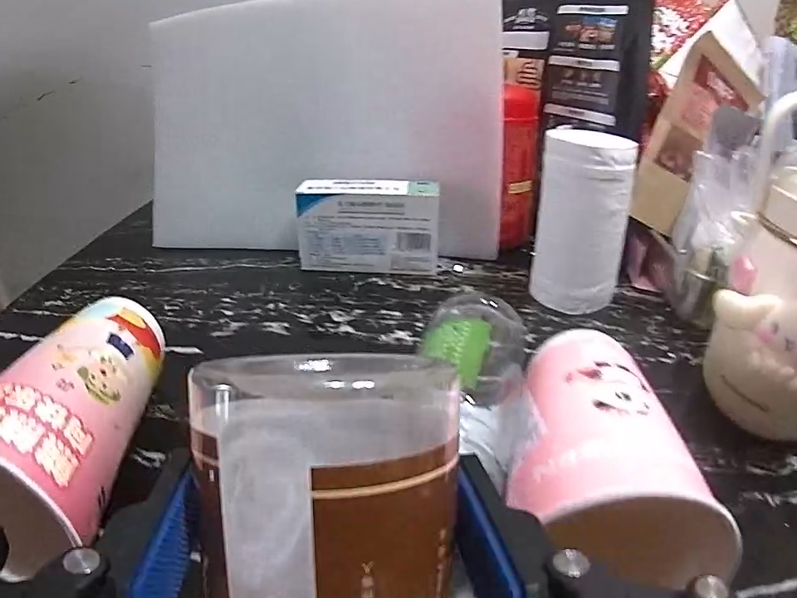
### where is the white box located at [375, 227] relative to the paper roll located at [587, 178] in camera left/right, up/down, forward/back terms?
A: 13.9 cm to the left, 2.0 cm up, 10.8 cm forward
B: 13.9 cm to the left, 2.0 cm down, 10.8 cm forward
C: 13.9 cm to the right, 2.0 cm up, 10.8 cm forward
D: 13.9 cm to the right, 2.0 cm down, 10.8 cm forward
B: 13.9 cm to the left, 2.0 cm down, 10.8 cm forward

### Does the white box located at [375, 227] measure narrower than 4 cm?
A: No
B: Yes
A: No

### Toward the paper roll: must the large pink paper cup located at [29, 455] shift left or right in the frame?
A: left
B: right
B: right

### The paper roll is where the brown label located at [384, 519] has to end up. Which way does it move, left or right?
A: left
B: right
B: right

